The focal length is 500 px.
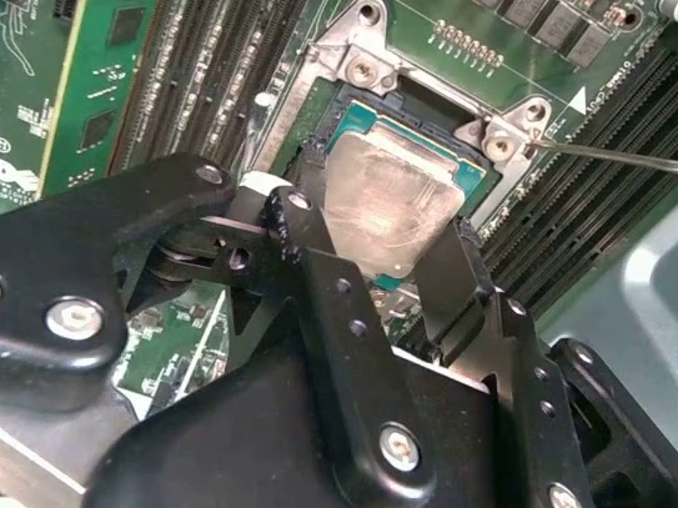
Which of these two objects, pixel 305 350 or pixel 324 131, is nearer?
pixel 305 350

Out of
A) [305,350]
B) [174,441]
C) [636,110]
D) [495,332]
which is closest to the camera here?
[174,441]

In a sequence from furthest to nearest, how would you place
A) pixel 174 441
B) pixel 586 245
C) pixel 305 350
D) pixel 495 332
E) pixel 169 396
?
pixel 169 396
pixel 586 245
pixel 495 332
pixel 305 350
pixel 174 441

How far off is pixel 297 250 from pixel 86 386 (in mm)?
44

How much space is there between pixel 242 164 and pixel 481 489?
11.4cm

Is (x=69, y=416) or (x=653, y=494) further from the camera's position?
(x=653, y=494)

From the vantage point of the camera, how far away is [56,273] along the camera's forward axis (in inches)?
2.56

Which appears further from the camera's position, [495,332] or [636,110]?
[636,110]

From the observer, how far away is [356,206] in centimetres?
14.6

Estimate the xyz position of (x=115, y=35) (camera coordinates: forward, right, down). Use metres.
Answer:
(0.114, -0.052, -0.051)

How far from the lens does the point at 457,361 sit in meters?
0.116

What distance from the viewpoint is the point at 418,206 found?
0.477 ft

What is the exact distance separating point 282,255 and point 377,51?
0.218 ft

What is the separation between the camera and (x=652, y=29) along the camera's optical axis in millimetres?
127

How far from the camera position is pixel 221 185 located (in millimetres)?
104

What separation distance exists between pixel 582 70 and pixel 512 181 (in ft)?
0.122

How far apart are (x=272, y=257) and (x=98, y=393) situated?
0.154 feet

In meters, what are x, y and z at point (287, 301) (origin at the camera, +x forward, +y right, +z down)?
(0.090, -0.009, 0.009)

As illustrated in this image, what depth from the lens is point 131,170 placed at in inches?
3.68

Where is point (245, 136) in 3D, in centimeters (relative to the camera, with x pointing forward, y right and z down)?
(14.8, -2.8, -3.5)

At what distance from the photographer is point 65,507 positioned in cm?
5.5

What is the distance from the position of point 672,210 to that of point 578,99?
0.057 meters

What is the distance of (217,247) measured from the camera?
104 mm
